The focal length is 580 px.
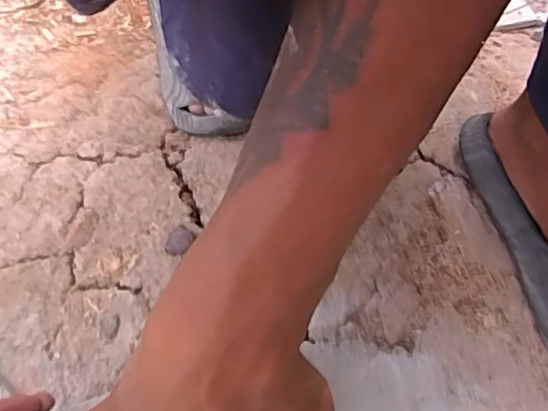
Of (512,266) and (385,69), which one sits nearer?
(385,69)

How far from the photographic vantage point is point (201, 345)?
8.24 inches

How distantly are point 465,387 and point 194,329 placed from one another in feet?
0.998

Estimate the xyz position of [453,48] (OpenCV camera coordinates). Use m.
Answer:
(0.060, -0.052, 0.184)

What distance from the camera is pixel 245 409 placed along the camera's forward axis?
0.731 feet

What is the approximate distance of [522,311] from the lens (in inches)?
18.49

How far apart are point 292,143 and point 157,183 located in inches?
13.26

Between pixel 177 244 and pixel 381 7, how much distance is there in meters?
0.326

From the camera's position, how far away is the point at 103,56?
0.680 metres

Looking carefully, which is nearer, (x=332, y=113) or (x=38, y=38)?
(x=332, y=113)

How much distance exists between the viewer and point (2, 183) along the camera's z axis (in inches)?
21.38

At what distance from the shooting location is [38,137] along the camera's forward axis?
0.581 m

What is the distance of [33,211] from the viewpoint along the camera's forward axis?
51.6 centimetres

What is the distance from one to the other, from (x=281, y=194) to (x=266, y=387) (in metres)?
0.076

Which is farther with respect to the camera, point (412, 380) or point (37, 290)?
point (37, 290)

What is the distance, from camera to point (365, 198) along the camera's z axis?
0.204m

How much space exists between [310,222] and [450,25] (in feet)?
0.264

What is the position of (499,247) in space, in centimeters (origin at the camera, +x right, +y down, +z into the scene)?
(19.5, 3.6, 48.3)

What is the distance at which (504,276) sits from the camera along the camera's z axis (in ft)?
1.560

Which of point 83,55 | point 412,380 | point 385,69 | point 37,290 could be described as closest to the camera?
point 385,69

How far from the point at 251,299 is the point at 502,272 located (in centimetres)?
34.0

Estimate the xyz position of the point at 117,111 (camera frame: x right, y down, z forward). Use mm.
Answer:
(-151, -93, 584)

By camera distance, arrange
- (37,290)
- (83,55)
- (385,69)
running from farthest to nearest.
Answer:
(83,55)
(37,290)
(385,69)
